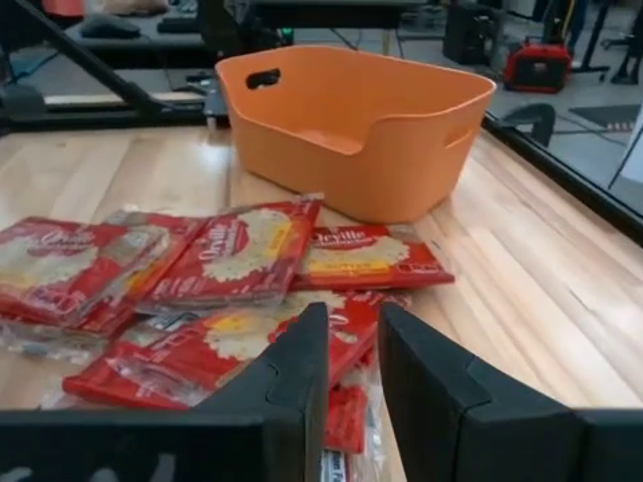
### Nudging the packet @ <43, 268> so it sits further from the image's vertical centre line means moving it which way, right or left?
Left.

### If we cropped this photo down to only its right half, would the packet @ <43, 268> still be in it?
No.

